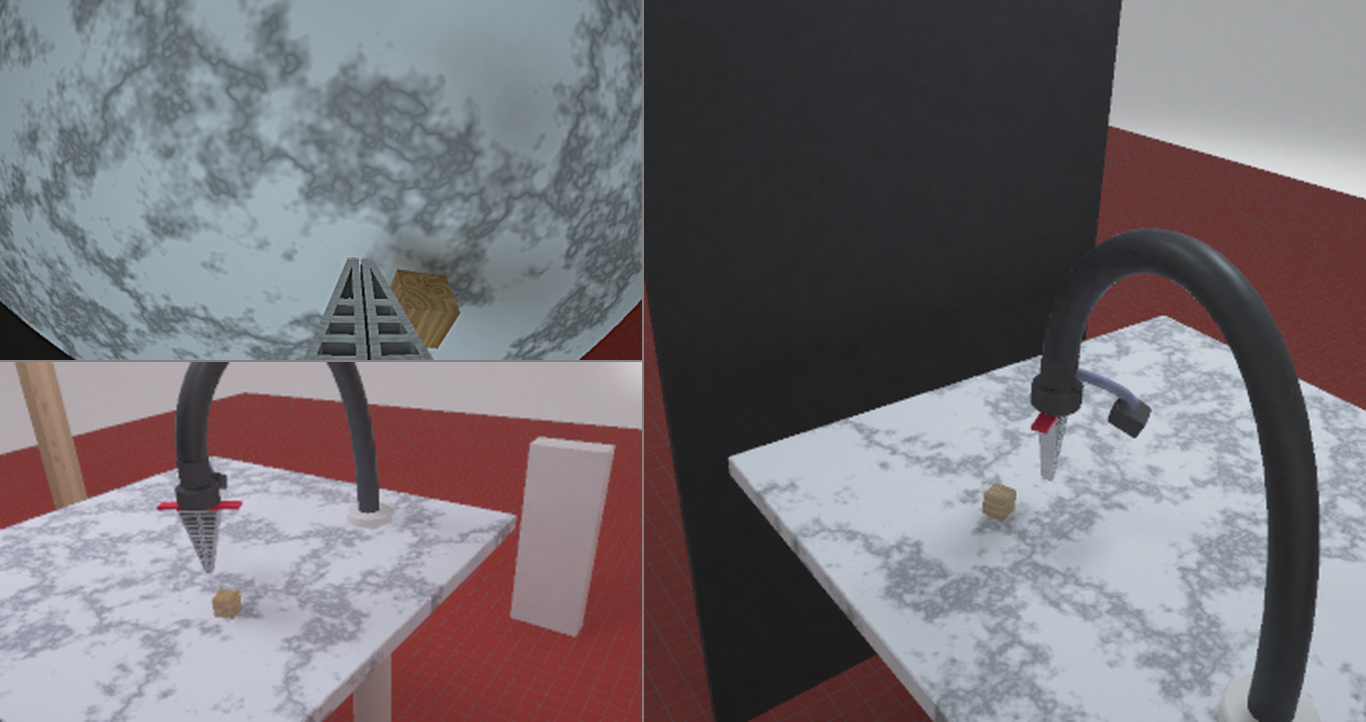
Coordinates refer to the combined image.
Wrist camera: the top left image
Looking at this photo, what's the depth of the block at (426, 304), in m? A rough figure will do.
Estimated at 0.15 meters.
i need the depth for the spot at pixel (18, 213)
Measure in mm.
The camera is 178 millimeters from the spot at pixel (18, 213).
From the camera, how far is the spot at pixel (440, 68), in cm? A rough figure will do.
Depth: 13 centimeters.
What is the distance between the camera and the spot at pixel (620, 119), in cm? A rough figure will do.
It's about 13 centimeters away.
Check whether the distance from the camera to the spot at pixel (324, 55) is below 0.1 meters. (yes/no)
no
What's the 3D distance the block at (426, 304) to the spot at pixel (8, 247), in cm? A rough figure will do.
I get 33 centimeters.
